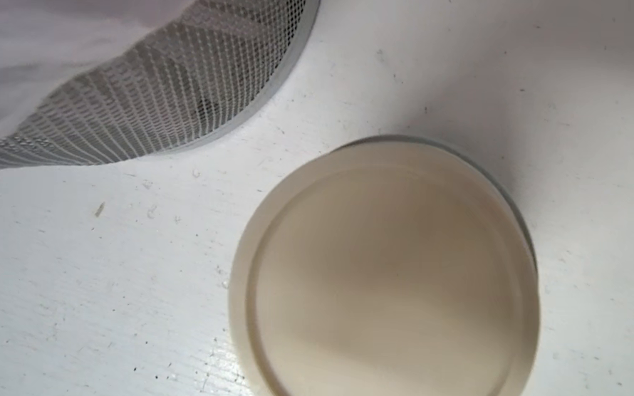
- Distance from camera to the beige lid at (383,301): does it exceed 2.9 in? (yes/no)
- yes
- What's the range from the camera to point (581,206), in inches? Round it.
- 8 in
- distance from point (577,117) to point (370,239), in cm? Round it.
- 14 cm
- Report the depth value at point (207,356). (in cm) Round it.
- 27 cm
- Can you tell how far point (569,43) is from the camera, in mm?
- 199 mm
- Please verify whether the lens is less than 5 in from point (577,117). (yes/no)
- no
